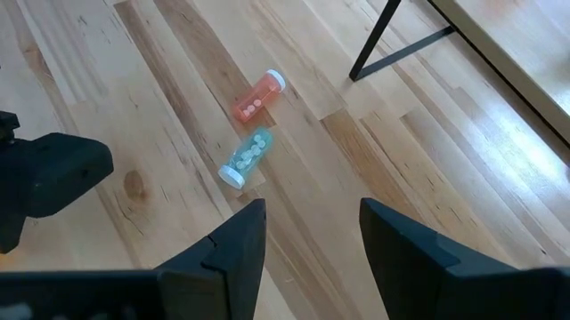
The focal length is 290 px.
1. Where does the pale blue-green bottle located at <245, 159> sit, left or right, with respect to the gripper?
Left.
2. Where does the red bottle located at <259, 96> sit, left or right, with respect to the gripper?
Left.
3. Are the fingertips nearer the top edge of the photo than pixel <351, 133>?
No.
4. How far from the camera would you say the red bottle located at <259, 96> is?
12.5 inches.
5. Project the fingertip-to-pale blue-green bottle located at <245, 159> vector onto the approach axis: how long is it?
6.4 inches.
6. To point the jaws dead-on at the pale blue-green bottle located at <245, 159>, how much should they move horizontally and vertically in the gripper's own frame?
2.1 inches left and 1.6 inches down.
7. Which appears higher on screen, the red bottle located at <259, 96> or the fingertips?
The red bottle located at <259, 96>.
